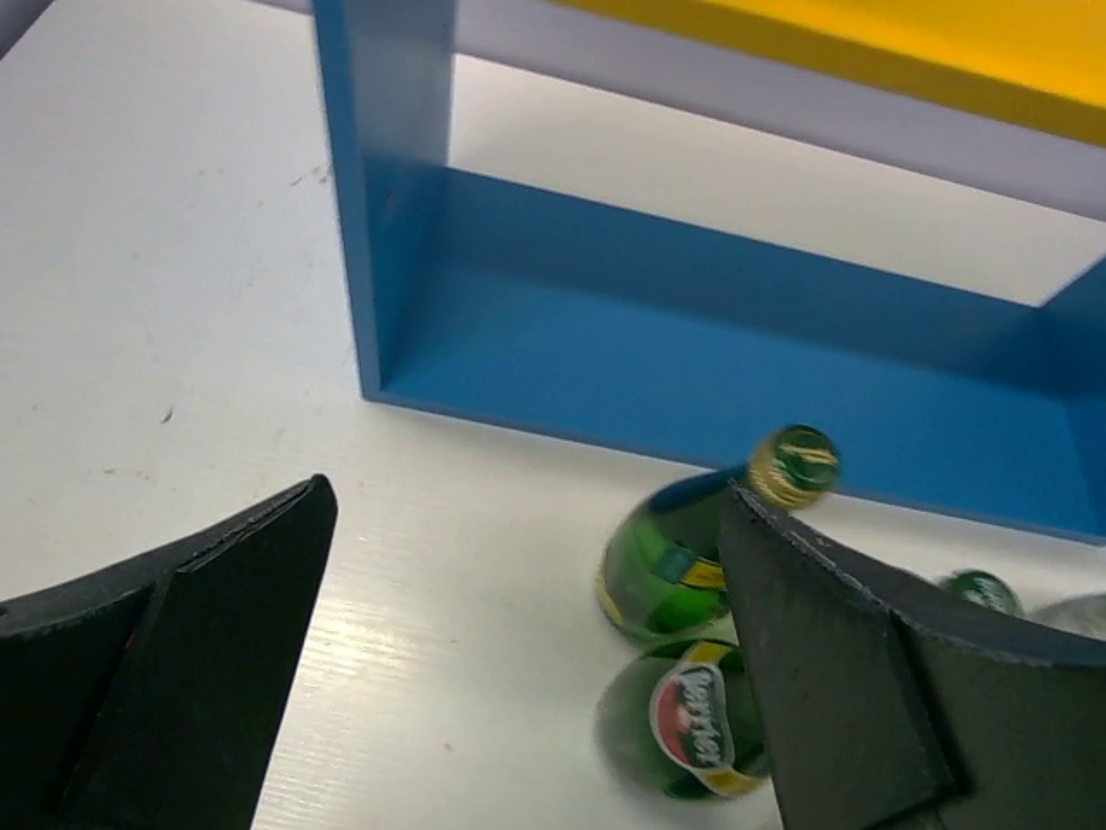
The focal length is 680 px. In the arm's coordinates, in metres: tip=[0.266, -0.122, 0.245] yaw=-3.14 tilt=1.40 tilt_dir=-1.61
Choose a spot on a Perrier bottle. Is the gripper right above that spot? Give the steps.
Perrier bottle: at (659, 583)
Spot straight below the gripper: (441, 673)
Offset right in the image: about 0.086 m
Offset up in the image: about 0.028 m
Image right, in the arm's axes = (cos(yaw), sin(yaw)) = (cos(-3.14), sin(-3.14)) = (-1.000, -0.002)
Image up, in the arm's axes = (-sin(yaw), cos(yaw)) = (0.002, -1.000)
Move = offset right * image right + offset up * image up = 0.086 * (-1.000, -0.002) + 0.028 * (0.002, -1.000) = (-0.086, -0.028) m
Target = tip + move = (0.266, -0.122) + (-0.086, -0.028) = (0.180, -0.150) m
Distance to move = sqrt((-0.086)^2 + (-0.028)^2) = 0.090 m
Lined up (within 0.02 m)? 0.090 >= 0.02, so no
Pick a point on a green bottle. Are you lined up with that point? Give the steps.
Green bottle: at (681, 734)
Spot straight below the gripper: (441, 673)
Offset right in the image: about 0.083 m
Offset up in the image: about -0.035 m
Image right, in the arm's axes = (cos(yaw), sin(yaw)) = (cos(-3.14), sin(-3.14)) = (-1.000, -0.002)
Image up, in the arm's axes = (-sin(yaw), cos(yaw)) = (0.002, -1.000)
Move = offset right * image right + offset up * image up = 0.083 * (-1.000, -0.002) + (-0.035) * (0.002, -1.000) = (-0.083, 0.035) m
Target = tip + move = (0.266, -0.122) + (-0.083, 0.035) = (0.183, -0.087) m
Distance to move = sqrt((-0.083)^2 + 0.035^2) = 0.090 m
Lined up (within 0.02 m)? 0.090 >= 0.02, so no
